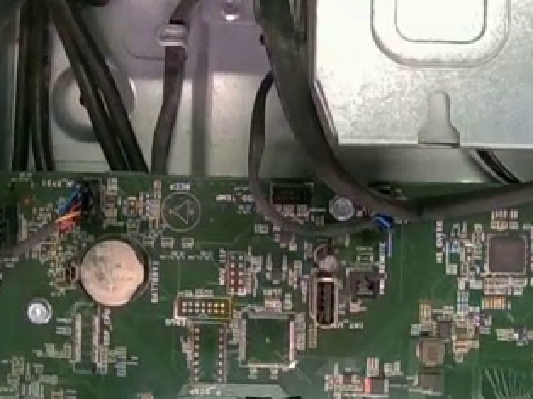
(1) Width across the coin battery, please.
Solution: Just about 2.0 cm.
(2) Range to the green board?
Solution: The camera is 20.9 cm from the green board.
